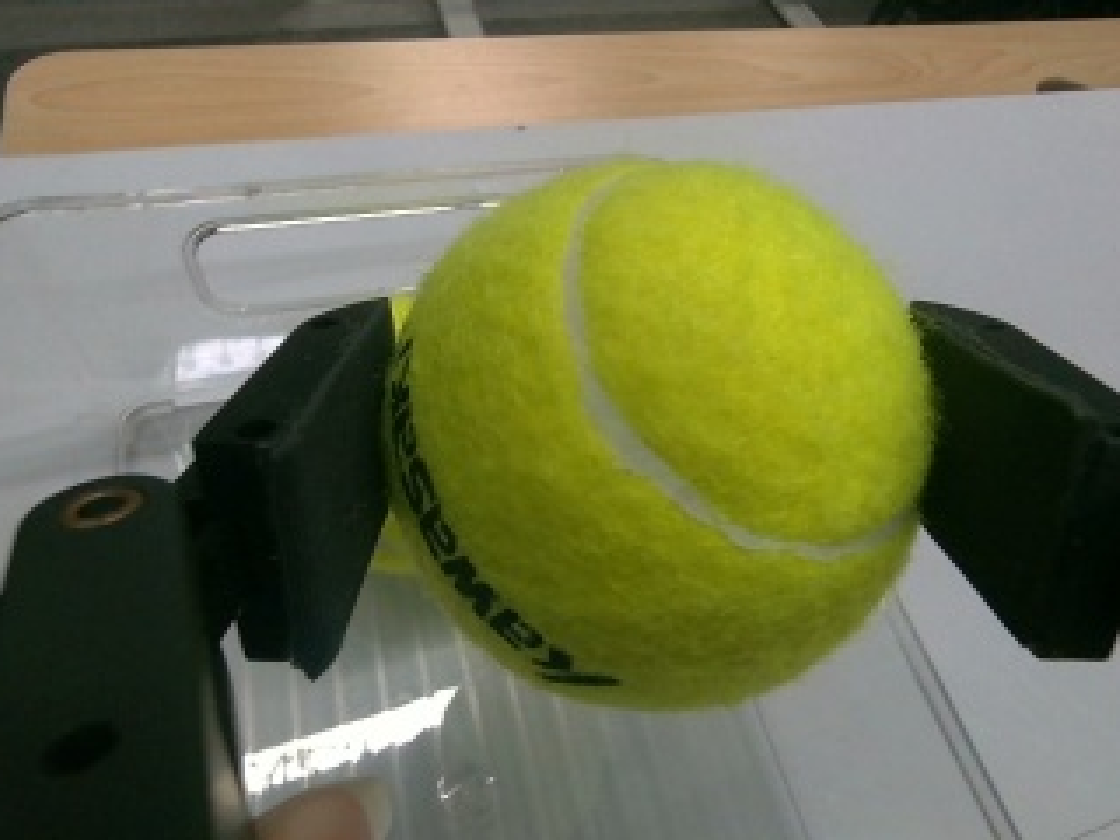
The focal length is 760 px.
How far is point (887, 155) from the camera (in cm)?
35.1
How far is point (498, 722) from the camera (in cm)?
19.0
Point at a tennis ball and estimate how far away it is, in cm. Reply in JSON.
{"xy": [663, 418], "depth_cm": 7.7}
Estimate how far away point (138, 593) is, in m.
0.06
